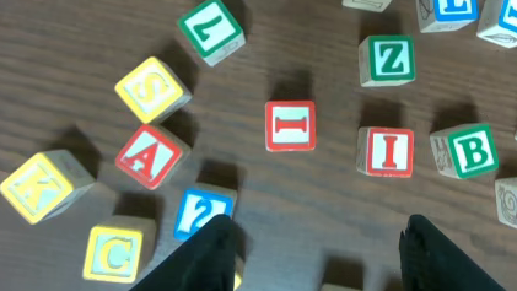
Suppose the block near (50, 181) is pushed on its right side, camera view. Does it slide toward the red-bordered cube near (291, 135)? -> no
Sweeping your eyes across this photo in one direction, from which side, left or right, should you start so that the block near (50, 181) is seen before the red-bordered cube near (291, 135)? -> left
